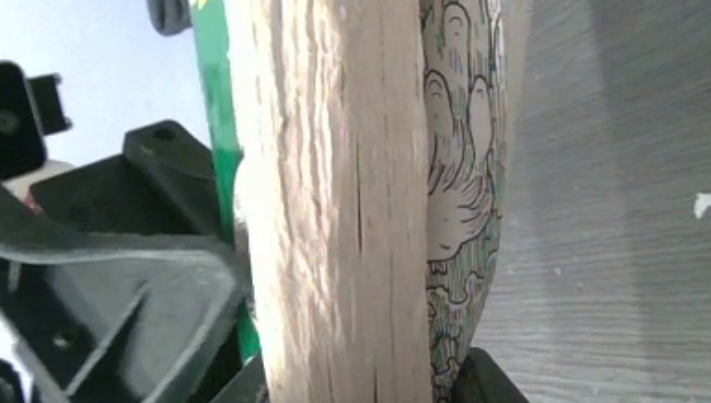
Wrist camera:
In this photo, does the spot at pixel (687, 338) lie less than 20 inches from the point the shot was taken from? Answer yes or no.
yes

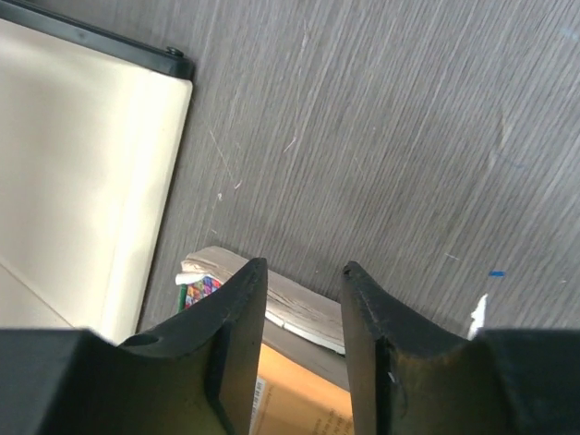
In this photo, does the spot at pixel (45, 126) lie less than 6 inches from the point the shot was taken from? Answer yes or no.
no

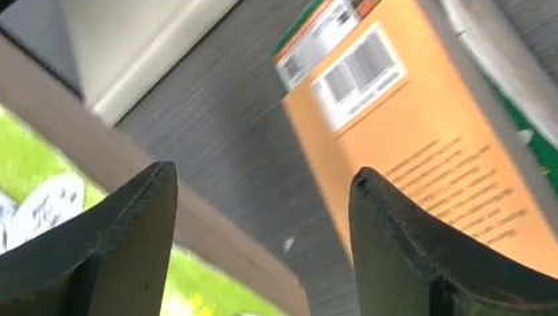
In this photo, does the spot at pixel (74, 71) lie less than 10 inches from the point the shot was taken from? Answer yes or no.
no

